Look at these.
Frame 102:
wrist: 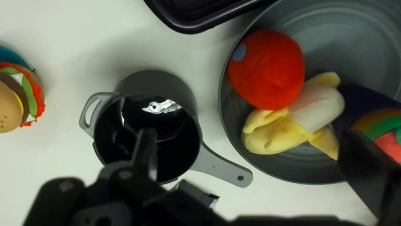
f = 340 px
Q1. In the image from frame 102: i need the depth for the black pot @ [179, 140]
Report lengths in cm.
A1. 41.1 cm.

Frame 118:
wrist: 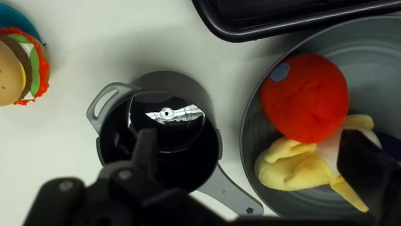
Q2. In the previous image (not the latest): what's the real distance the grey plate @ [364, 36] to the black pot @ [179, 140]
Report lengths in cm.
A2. 23.9 cm.

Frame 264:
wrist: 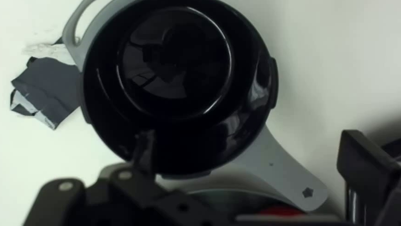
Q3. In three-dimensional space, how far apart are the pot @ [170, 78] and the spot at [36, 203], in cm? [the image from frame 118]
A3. 24.6 cm.

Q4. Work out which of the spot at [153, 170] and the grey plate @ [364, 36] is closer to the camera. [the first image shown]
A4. The spot at [153, 170].

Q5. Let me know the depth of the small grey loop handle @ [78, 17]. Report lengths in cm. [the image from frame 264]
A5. 25.2 cm.

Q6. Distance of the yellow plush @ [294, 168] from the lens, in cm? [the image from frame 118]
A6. 34.1 cm.

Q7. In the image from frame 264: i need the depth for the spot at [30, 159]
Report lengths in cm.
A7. 28.7 cm.

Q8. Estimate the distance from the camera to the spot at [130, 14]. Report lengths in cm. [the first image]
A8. 36.9 cm.

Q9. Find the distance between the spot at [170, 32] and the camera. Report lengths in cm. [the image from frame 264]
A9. 25.0 cm.

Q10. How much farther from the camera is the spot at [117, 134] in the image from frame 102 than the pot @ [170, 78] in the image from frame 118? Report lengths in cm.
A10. 6.6 cm.

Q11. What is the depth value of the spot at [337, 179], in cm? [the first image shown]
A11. 43.8 cm.

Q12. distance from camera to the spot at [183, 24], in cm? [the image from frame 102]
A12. 35.0 cm.

